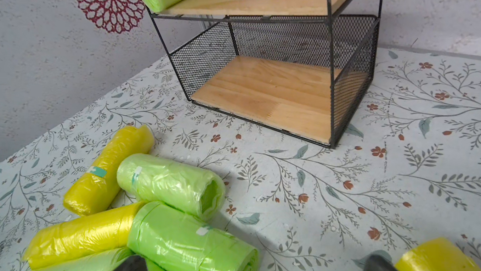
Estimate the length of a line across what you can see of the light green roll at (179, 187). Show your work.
Physical span ≈ 15.0 cm
Edges: (118, 168), (224, 201)
Span in the image = √((224 − 118)² + (201 − 168)²) = 111 px
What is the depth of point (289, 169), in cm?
31.1
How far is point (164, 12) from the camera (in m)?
0.35
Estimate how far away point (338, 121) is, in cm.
30.6
